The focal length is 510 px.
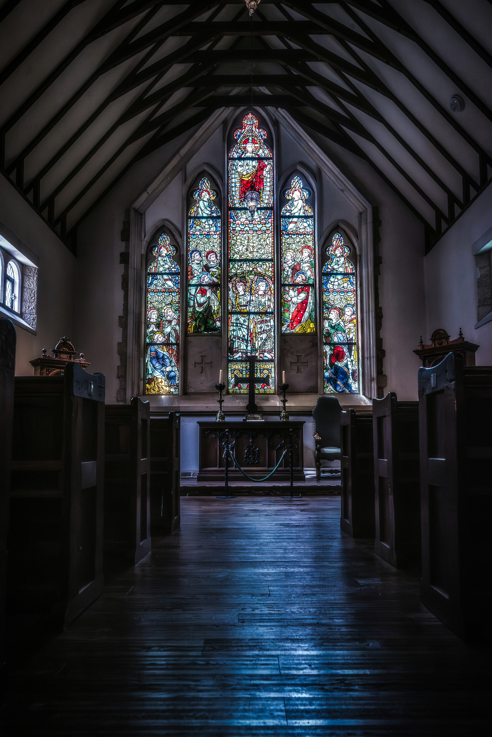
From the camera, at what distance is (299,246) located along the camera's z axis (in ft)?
30.3

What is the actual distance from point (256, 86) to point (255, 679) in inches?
383

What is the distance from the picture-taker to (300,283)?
359 inches

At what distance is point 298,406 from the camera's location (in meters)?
8.58

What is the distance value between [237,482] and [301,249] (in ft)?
15.0

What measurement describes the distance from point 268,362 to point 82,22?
5422 mm

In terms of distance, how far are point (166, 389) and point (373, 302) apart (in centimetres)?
385

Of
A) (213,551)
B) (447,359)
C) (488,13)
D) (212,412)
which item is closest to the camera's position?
(447,359)

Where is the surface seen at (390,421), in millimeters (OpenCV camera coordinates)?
(764, 281, 2707)

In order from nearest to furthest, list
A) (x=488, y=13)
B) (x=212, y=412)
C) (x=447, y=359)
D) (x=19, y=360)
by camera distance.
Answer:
(x=447, y=359), (x=488, y=13), (x=19, y=360), (x=212, y=412)

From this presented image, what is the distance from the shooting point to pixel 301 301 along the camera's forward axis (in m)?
9.12

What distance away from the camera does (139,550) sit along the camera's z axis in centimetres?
280

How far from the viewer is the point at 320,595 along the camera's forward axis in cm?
217

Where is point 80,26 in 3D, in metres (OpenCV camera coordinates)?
(-1.81, -3.74, 5.60)

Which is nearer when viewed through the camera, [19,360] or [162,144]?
[19,360]

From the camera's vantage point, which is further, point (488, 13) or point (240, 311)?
point (240, 311)

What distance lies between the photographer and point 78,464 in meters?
1.99

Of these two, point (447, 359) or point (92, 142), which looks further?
point (92, 142)

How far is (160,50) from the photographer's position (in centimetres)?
717

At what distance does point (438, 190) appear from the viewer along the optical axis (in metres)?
7.69

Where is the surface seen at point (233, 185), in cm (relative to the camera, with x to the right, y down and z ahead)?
(-24, -334, 935)

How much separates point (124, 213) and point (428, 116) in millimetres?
5026

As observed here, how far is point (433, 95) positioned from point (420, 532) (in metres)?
5.93
